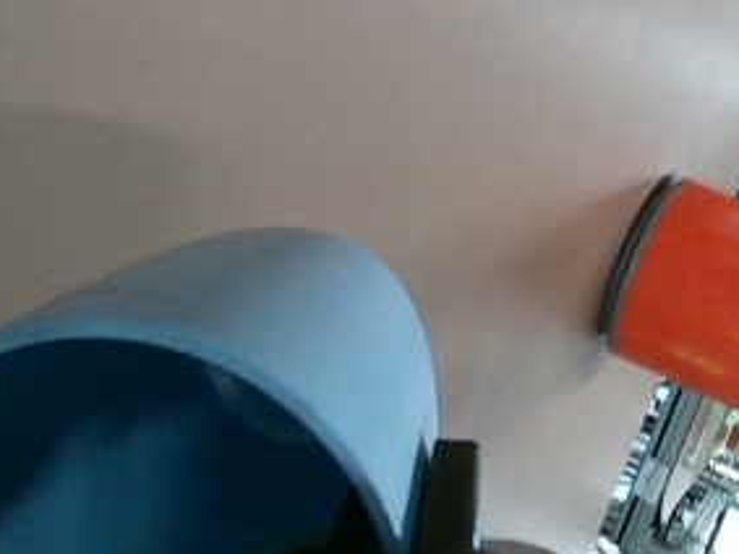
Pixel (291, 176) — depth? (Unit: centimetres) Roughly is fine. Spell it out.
thirty-eight centimetres

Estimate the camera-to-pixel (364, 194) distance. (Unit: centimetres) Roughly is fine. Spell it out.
forty-four centimetres

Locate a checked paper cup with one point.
no checked paper cup in view

